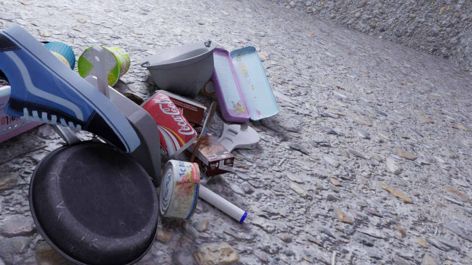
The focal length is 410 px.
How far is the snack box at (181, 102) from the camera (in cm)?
85.7
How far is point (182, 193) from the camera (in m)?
0.601
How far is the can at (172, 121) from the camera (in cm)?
71.7
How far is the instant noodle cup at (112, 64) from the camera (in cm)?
94.2
